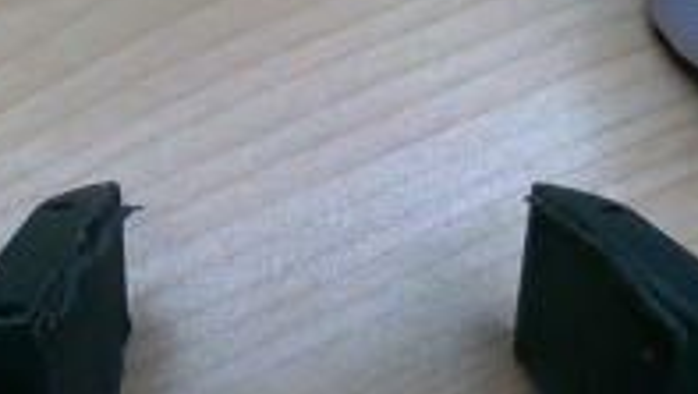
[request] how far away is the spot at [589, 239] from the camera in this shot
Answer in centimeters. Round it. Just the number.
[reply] 8
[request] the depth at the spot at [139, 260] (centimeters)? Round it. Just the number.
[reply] 11
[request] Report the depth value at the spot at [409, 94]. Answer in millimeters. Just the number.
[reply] 134
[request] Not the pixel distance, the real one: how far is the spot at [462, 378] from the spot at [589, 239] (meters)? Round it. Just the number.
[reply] 0.04
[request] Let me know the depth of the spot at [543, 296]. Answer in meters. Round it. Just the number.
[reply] 0.09
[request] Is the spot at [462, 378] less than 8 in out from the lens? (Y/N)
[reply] Y.
